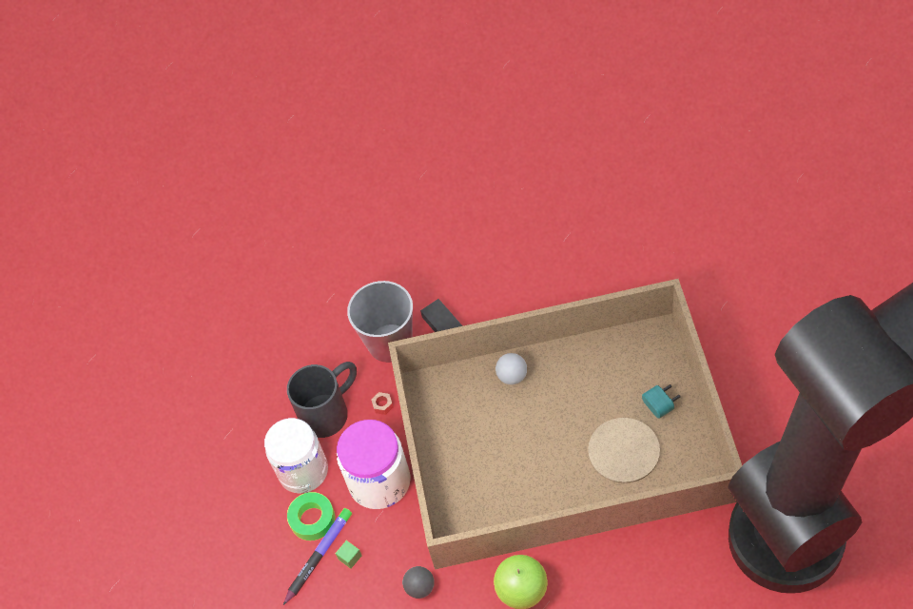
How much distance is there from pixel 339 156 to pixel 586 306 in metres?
0.505

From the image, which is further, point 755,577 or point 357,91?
point 357,91

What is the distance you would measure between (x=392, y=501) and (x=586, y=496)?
251mm

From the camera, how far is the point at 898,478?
68.94 inches

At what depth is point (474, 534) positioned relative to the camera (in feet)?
5.549

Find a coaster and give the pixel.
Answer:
(624, 450)

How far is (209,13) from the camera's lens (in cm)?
232.8

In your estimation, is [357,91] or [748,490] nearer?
[748,490]

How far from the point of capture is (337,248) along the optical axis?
2038 mm

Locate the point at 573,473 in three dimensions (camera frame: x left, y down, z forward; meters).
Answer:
(-0.153, 0.220, 1.799)

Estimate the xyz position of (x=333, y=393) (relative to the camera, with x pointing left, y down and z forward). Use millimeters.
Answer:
(162, 117, 1811)

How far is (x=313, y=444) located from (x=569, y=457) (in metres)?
0.335

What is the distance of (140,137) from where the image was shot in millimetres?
2196

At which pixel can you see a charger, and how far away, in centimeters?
(659, 401), 181.9 centimeters

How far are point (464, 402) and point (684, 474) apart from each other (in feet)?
1.017

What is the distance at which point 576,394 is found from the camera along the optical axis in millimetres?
1861

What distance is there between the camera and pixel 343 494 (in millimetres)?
1822

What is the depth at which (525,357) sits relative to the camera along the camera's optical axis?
1901 mm

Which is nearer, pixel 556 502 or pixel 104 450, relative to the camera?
pixel 556 502
